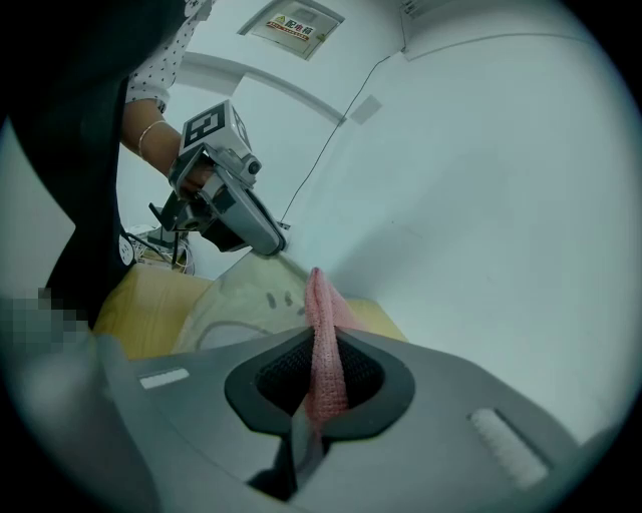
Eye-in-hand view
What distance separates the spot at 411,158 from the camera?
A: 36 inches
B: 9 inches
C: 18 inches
C: 18 inches
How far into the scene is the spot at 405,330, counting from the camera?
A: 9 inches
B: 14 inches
B: 14 inches
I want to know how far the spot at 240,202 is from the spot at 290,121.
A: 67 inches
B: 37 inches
B: 37 inches
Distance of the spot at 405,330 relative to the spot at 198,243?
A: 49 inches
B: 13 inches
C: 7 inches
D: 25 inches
A: 49 inches
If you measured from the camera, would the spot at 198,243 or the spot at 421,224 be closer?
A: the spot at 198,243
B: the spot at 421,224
B: the spot at 421,224
